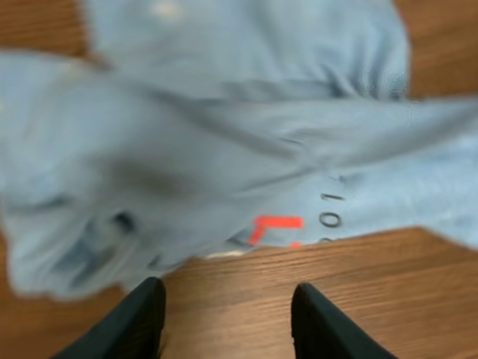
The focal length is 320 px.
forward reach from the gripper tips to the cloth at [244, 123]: 6in
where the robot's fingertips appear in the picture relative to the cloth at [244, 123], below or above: below
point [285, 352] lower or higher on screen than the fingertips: lower
